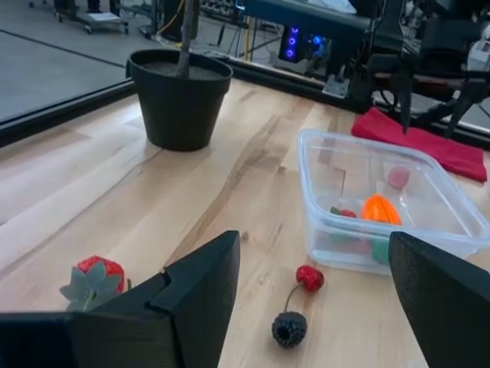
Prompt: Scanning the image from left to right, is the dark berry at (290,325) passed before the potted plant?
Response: no

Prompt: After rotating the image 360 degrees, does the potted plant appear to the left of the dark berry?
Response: yes

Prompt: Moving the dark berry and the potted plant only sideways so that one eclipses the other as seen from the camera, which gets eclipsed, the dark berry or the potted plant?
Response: the potted plant

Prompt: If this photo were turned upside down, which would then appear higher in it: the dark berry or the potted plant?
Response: the dark berry

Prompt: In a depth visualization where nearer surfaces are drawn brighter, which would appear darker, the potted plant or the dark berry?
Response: the potted plant

